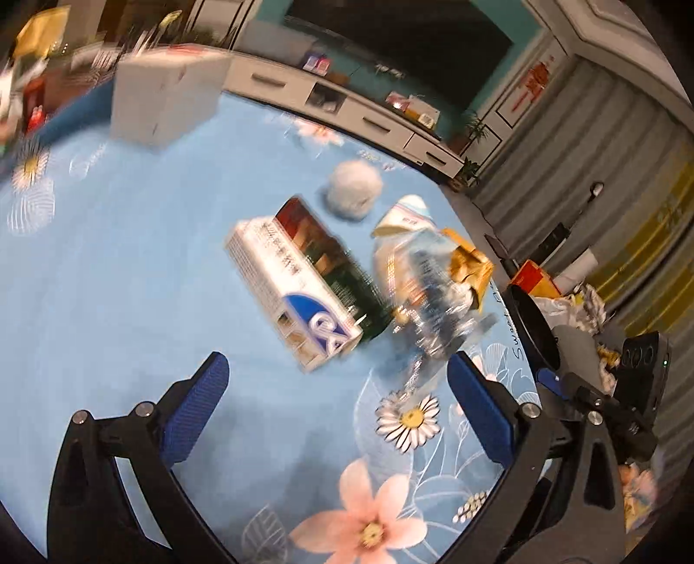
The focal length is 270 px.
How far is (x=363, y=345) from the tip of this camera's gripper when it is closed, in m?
0.112

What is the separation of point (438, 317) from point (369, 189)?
0.174 meters

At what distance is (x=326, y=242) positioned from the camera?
0.747 feet

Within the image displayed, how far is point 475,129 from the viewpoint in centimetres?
189.8

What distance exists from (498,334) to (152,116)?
0.564m

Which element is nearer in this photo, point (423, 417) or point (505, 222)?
point (423, 417)

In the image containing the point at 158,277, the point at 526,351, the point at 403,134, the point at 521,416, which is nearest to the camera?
the point at 521,416

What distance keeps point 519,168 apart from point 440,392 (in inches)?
106.73

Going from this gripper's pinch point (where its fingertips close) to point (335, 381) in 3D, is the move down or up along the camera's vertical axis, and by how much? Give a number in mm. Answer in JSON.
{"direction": "down", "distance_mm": 47}

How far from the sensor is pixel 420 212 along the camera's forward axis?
36.3 centimetres

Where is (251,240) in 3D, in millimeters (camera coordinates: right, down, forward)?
(-73, -33, 220)

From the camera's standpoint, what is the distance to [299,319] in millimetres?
195

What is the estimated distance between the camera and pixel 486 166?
91.14 inches

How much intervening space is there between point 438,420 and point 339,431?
0.356 feet

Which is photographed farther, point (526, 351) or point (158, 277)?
point (526, 351)

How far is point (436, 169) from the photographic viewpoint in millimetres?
2057

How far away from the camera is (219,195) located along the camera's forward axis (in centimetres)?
26.6

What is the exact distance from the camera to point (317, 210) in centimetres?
32.9

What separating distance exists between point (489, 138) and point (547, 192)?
784mm

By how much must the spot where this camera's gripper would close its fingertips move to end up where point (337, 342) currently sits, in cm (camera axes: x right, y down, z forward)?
(0.2, 1.3, 6.6)

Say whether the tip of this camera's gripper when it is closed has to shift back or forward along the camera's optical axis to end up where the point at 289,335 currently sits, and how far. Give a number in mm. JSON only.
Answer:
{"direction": "forward", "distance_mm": 68}

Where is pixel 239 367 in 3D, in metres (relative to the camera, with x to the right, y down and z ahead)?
(-0.068, 0.063, 0.173)

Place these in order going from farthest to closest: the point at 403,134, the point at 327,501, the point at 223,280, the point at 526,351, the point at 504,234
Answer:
the point at 504,234 → the point at 403,134 → the point at 526,351 → the point at 223,280 → the point at 327,501

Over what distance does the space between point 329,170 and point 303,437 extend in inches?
15.20

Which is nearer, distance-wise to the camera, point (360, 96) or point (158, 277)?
point (158, 277)

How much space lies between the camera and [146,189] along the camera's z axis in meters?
0.220

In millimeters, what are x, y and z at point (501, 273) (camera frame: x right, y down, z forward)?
(1201, -34, 1671)
